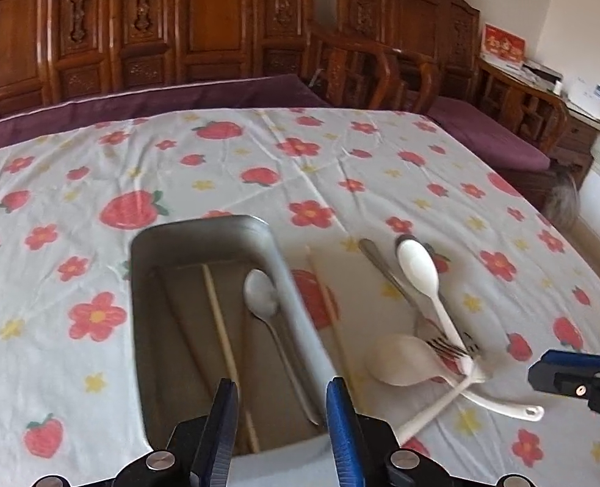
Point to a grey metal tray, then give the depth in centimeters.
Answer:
(156, 272), 32.9 centimeters

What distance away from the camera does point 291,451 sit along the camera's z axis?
187 mm

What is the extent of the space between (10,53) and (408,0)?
1477 millimetres

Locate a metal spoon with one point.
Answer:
[266, 302]

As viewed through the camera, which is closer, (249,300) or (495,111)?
(249,300)

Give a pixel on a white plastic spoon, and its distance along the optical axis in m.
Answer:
(419, 266), 0.372 m

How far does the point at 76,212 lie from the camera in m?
0.394

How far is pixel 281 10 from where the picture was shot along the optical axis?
3.771ft

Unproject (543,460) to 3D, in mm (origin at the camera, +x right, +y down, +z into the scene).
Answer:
(214, 175, 231)

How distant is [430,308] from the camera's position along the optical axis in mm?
349

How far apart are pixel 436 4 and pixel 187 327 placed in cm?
162.3

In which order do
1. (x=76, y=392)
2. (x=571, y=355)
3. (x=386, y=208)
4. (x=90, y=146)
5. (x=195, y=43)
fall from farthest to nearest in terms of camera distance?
(x=195, y=43), (x=90, y=146), (x=386, y=208), (x=76, y=392), (x=571, y=355)

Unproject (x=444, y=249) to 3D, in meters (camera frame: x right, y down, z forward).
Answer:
(0.173, 0.004, 0.428)

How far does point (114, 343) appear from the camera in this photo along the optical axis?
0.888 feet

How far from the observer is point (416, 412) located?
10.27 inches

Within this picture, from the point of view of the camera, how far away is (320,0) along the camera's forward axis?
47.69 inches

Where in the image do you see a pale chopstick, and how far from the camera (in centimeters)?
(223, 339), 28.8 centimeters

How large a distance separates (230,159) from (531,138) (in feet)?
4.209

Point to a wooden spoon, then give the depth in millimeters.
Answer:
[400, 360], 277 millimeters

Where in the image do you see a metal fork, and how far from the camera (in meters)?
[443,348], 0.306 meters

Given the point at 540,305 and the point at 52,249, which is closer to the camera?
the point at 52,249

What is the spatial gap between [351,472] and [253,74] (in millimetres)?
1337

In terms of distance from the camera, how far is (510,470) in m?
0.224
